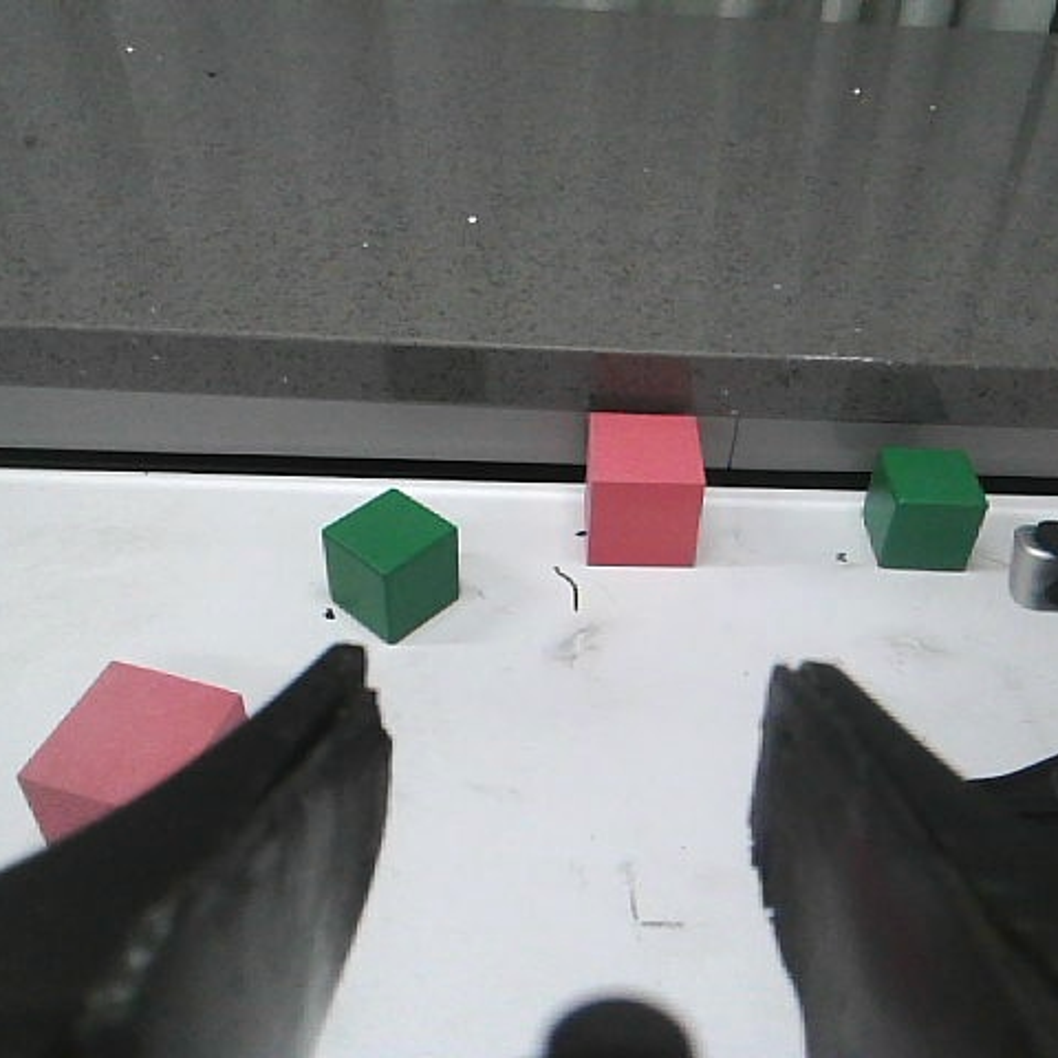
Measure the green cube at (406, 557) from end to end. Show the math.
Actual size ≈ 7.5 cm
Edges: (333, 599), (456, 530)
Size in the image = √((456 - 333)² + (599 - 530)²) = 141 px
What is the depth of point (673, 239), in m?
0.689
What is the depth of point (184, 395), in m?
0.606
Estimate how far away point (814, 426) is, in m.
0.620
